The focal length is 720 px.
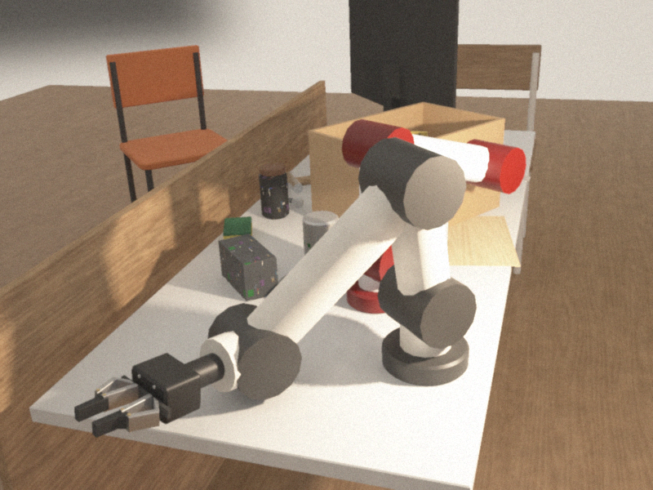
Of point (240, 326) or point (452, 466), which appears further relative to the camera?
point (240, 326)

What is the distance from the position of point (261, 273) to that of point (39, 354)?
0.41m

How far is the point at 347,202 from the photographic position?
161.9cm

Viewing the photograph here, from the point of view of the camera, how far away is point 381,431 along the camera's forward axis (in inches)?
39.80

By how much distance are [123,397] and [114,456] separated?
1.875 feet

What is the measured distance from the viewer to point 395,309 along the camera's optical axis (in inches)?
43.47

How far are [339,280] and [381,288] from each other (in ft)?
0.42

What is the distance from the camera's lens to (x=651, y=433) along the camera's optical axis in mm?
2021

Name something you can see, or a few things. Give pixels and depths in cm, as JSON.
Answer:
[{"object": "jar", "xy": [273, 191], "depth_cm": 172.2}, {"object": "box", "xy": [248, 266], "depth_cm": 135.1}]

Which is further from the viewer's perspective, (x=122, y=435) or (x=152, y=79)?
(x=152, y=79)

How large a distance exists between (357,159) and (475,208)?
567 millimetres

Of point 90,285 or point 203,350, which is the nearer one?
point 203,350

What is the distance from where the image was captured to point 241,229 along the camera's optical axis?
64.09 inches

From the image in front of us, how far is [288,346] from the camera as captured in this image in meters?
1.05

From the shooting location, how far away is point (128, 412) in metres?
0.91

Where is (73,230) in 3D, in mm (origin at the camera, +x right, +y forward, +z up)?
(-1252, 3572, 71)

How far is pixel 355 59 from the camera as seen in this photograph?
231.6 cm

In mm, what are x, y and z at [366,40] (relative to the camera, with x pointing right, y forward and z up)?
(124, 2218, 627)
